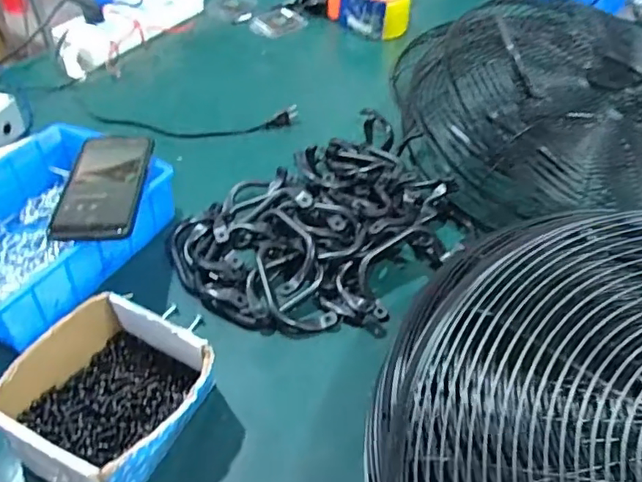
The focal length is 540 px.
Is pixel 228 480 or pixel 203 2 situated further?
pixel 203 2

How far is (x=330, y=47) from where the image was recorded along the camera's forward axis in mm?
969

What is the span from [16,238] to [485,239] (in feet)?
1.612

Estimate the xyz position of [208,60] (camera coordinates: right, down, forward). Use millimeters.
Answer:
(-188, -302, 907)

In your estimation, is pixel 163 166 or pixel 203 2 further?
pixel 203 2

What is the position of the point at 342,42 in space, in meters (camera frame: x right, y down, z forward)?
(0.040, -0.367, 0.997)

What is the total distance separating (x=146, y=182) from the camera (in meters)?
0.574

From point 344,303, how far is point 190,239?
0.613 feet

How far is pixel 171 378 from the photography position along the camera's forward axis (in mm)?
478

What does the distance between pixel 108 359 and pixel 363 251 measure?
10.55 inches

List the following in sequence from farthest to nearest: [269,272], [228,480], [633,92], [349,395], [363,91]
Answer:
[363,91]
[633,92]
[269,272]
[349,395]
[228,480]

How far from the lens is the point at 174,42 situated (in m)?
0.940

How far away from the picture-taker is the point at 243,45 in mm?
944

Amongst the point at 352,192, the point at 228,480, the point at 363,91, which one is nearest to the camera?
the point at 228,480

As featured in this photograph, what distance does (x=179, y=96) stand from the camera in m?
0.834

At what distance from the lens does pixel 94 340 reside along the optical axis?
1.553 feet

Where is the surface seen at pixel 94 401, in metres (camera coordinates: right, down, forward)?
(-0.182, 0.129, 0.438)

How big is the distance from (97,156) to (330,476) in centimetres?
40.2

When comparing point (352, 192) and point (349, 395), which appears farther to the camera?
point (352, 192)

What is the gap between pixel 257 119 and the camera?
2.683ft

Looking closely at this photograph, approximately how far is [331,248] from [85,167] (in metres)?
0.275

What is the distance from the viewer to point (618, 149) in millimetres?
672

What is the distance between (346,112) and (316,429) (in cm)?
52.3
